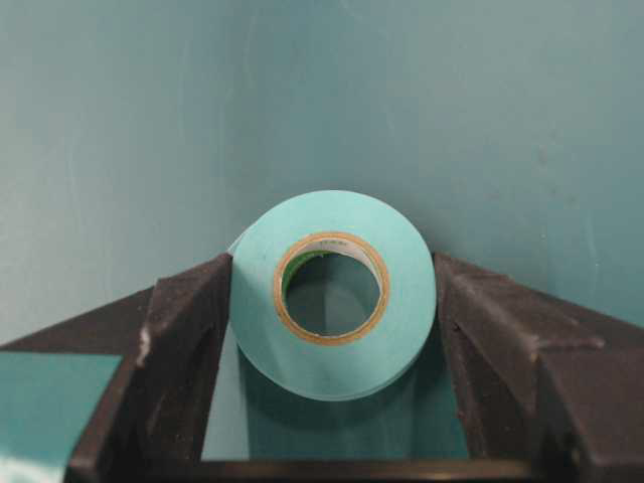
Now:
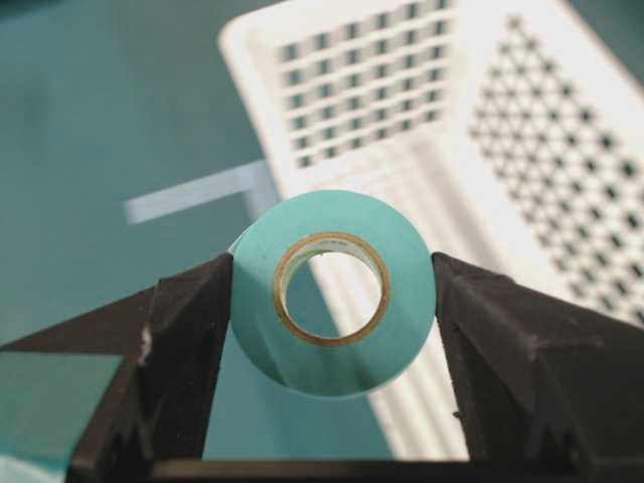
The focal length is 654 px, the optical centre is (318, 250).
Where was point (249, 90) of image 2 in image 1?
out of view
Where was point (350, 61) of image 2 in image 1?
out of view
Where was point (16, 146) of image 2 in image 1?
out of view
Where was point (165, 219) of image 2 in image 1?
out of view
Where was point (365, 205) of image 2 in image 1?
moved
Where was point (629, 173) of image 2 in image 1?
out of view
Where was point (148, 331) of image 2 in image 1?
on the gripper
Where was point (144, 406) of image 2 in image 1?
on the gripper
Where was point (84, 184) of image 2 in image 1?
out of view
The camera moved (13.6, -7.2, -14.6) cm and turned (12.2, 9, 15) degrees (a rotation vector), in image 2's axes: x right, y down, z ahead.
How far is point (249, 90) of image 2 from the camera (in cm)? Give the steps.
In image 1: out of view, so can't triangulate
Estimated depth ~ 27.3 cm
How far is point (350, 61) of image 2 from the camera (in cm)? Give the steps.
In image 1: out of view, so can't triangulate
Estimated depth ~ 32.6 cm
